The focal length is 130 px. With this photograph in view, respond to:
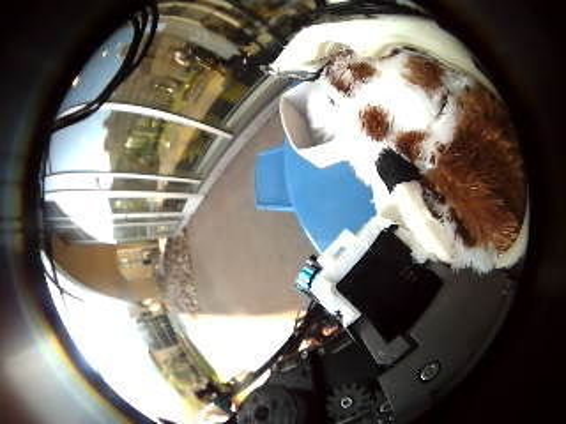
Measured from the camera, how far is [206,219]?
252.7 centimetres

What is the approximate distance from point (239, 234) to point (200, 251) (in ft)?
5.540

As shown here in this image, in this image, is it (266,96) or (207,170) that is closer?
(266,96)

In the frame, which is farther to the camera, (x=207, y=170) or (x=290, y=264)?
(x=207, y=170)

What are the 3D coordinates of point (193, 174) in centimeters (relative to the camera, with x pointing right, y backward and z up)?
(-156.2, -208.0, 62.4)

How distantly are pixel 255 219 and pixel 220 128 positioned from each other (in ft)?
4.197

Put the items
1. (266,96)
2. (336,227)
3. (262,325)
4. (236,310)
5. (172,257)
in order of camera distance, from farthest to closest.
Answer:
(172,257), (236,310), (262,325), (266,96), (336,227)

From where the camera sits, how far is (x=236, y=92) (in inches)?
47.79

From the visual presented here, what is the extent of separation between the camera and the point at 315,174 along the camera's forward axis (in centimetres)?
46.3

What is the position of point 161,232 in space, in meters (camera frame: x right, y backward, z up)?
(-3.724, -3.246, -0.725)

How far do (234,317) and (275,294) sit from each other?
1.466 meters

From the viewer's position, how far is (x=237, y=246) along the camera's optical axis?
6.256 feet

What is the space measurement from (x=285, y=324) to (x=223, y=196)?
6.936 ft

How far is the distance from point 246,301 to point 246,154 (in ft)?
7.377

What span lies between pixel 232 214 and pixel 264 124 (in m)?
1.377

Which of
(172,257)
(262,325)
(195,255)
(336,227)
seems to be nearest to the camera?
(336,227)

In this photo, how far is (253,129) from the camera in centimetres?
164.3

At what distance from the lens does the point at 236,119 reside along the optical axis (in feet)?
5.048

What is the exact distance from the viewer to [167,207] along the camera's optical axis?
8.415 feet

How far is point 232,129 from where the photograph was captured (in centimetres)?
158.3

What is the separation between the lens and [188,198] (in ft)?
8.003

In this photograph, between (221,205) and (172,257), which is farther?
(172,257)

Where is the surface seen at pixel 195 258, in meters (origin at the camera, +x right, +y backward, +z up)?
(-2.257, -3.015, -1.306)
